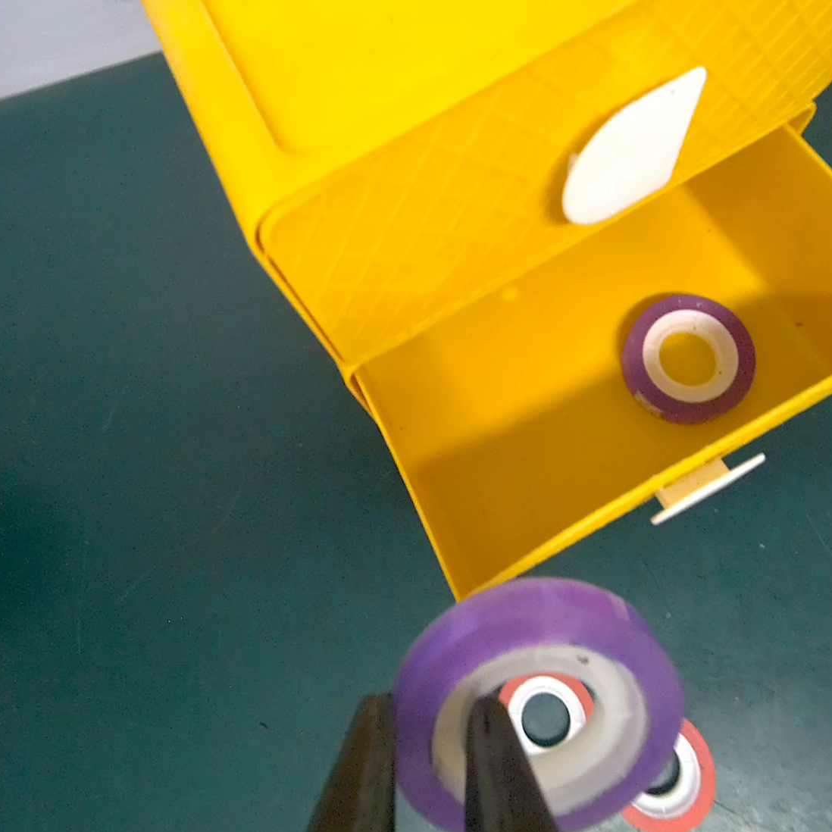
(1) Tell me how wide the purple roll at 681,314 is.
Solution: 5.3 cm
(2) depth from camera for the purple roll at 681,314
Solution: 22.3 cm
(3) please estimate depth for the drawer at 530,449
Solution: 23.2 cm
